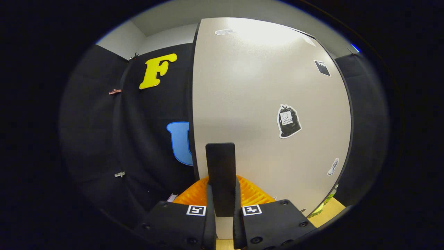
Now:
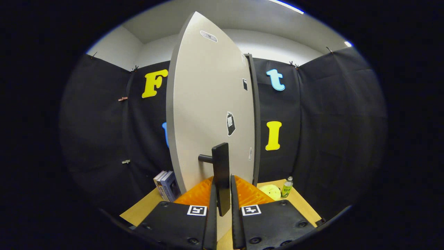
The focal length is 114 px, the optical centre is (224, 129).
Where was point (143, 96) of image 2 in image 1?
[140, 86]
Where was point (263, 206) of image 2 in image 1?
on the gripper
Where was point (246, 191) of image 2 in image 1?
on the gripper
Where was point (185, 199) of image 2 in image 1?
on the gripper
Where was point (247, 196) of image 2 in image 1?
on the gripper
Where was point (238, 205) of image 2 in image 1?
on the gripper
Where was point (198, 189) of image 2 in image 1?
on the gripper
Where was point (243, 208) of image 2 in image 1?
on the gripper
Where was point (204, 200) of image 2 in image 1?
on the gripper
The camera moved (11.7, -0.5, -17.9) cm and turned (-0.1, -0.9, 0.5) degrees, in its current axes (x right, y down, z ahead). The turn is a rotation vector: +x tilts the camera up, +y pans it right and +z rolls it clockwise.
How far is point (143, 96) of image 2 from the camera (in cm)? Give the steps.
Same point in image 1: (140, 86)
Lens distortion: too large to triangulate
Depth ≈ 80.7 cm
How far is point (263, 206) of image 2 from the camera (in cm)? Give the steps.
Same point in image 1: it moves with the camera, so can't triangulate
Depth ≈ 6.0 cm
